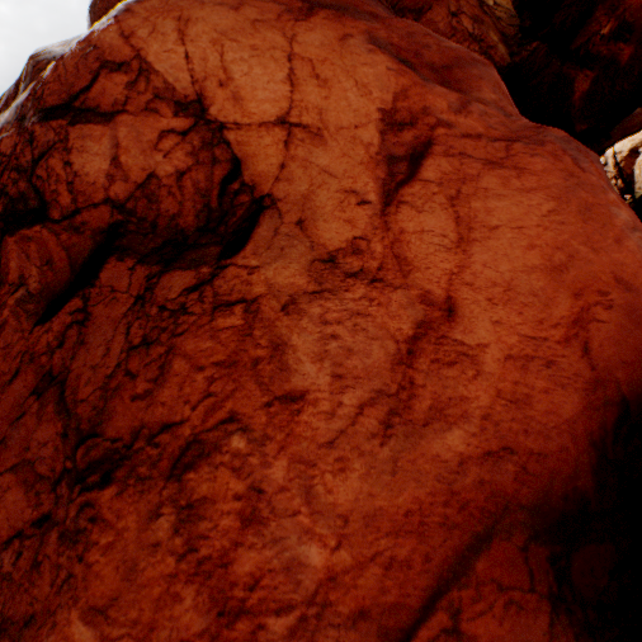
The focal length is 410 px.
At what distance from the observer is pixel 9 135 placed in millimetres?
8941

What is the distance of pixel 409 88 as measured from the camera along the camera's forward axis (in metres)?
7.72

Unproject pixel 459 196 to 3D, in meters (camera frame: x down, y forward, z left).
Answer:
(-2.25, 7.00, -2.51)

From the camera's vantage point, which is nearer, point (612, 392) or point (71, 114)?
point (612, 392)

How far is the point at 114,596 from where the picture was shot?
4.81 m

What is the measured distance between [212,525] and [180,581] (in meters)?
0.60

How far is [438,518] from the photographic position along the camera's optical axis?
5166 millimetres

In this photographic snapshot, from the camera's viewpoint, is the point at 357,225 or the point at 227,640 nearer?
the point at 227,640

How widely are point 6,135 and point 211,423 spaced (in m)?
8.25

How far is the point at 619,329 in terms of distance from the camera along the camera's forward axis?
270 inches

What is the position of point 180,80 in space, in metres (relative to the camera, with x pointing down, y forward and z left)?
(-4.60, 7.70, 2.65)

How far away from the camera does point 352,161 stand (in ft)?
24.1

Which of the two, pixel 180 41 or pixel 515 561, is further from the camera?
pixel 180 41

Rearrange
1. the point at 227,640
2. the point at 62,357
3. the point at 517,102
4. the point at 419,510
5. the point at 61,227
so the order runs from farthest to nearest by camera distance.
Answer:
1. the point at 517,102
2. the point at 61,227
3. the point at 62,357
4. the point at 419,510
5. the point at 227,640

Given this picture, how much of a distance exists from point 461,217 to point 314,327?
128 inches

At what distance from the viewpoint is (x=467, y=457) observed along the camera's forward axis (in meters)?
5.68

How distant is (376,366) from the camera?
19.0 ft

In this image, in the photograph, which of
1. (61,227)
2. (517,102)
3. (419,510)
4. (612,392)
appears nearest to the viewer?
(419,510)

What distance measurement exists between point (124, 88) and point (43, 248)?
3456 mm

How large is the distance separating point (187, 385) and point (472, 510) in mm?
4211

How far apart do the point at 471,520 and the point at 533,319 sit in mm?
3220

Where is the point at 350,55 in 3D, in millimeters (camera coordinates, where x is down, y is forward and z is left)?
(-5402, 7907, -620)

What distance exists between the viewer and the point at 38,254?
8267 mm
